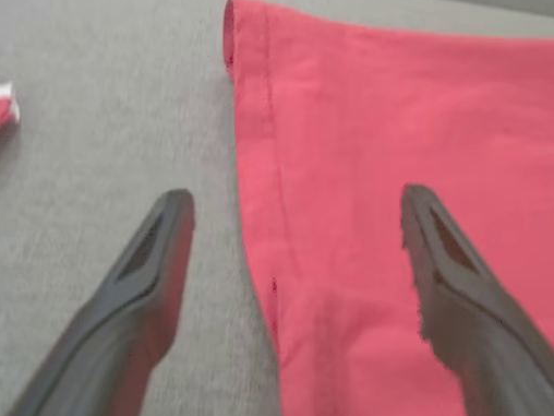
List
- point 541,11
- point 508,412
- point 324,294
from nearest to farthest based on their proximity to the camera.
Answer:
point 508,412
point 324,294
point 541,11

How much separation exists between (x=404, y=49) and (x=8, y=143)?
18.3 centimetres

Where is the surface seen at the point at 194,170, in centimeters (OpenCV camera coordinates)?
(-3.2, -1.5, 21.1)

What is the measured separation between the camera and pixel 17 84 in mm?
234

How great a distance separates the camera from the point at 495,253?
0.634 feet

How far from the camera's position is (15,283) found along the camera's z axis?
0.172 meters

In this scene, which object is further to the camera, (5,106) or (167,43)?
(167,43)

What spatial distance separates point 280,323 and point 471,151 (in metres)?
0.127

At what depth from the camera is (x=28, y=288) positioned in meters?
0.171

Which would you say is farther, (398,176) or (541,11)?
(541,11)

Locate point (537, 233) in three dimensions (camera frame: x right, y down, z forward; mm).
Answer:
(99, 10, 200)

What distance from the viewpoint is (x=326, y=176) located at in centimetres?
20.4

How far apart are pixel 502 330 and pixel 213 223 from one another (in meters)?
0.133

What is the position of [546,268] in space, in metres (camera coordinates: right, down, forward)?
(0.097, 0.022, 0.190)

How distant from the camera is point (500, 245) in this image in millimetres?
196

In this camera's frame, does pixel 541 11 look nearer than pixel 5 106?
No

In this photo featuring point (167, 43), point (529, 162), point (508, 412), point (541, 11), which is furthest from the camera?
point (541, 11)

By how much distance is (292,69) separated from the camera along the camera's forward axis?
0.742 feet

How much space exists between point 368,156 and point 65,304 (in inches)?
4.83

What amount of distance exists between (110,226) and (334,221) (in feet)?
0.258

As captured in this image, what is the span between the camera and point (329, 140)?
213mm

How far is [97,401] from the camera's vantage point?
6.7 cm

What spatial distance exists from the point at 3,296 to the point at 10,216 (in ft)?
0.103
